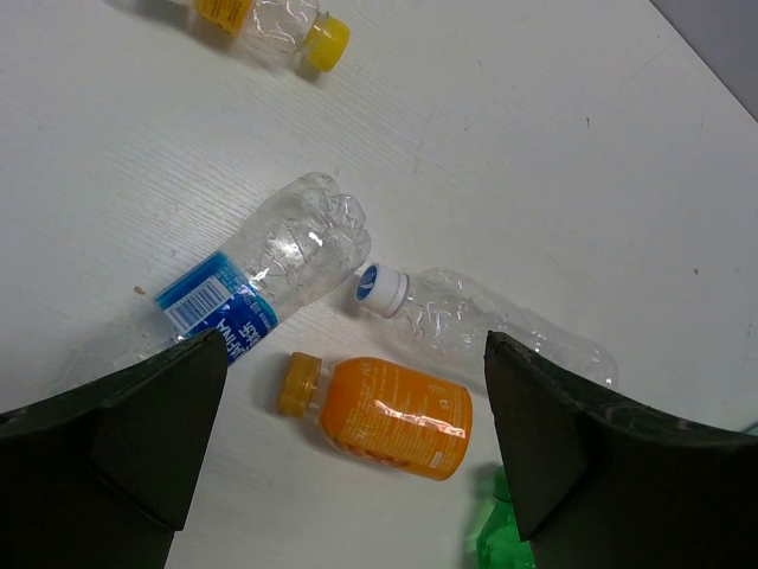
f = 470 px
**How far does the hand have to reach forward to get level with the white cap @ (383, 287), in centimeters? Leave out the unit.**
10.4

**Given the gripper's current pointing direction, how far ahead of the fingertips is the blue label @ (214, 296), in centimeters? Leave out the unit.**
6.5

**how much do we shift the wrist sideways to center the fingers on the crushed blue-labelled bottle @ (299, 248)
Measure in centimeters. Leave out the unit. Positive means left.**
3.4

**left or right for the white cap @ (383, 287)**
right

**How far forward, along the gripper's axis, is the crushed blue-labelled bottle @ (299, 248) from the tips of the jaws, in centimeters? Leave out the unit.**
9.4

**What left-right shift would put the TCP in line with the blue label @ (214, 296), in centimeters? Leave out the unit. Count left as positive.**
7.5

